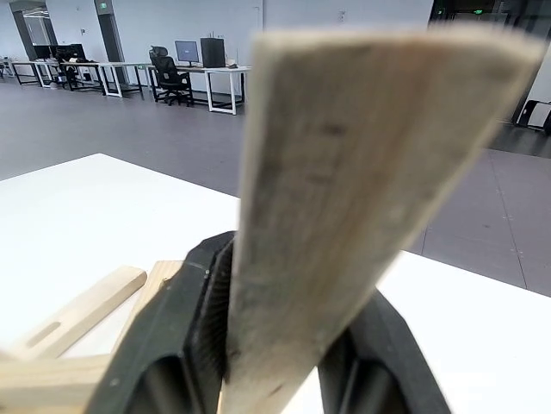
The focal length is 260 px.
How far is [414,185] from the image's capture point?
40 millimetres

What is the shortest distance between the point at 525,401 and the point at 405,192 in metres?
0.299

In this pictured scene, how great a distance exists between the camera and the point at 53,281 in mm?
315

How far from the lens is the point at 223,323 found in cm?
6.5

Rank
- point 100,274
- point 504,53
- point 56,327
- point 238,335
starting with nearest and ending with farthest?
1. point 504,53
2. point 238,335
3. point 56,327
4. point 100,274

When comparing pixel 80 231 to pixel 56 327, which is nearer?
pixel 56 327

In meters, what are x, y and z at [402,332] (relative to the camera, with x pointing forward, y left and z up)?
(0.061, -0.030, -0.026)

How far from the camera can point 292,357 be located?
2.59 inches

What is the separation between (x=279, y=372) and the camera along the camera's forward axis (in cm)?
7.0

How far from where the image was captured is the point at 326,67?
0.033 m

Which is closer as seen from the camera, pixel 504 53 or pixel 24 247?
pixel 504 53

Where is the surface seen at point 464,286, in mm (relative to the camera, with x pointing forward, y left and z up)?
(320, -232, -80)

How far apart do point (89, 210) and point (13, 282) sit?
0.176 metres

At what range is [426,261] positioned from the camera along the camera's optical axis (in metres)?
0.357

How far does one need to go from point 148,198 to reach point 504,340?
1.832 ft

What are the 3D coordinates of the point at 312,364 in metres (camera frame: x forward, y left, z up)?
(0.068, -0.010, -0.037)

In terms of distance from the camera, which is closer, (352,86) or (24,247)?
(352,86)

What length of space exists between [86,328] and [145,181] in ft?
1.271

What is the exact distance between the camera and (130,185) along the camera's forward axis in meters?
0.557

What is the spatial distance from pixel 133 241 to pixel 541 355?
1.645 ft

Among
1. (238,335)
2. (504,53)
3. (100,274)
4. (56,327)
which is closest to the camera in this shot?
(504,53)

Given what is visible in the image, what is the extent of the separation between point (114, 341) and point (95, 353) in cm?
1.6

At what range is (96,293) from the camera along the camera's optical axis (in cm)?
27.9
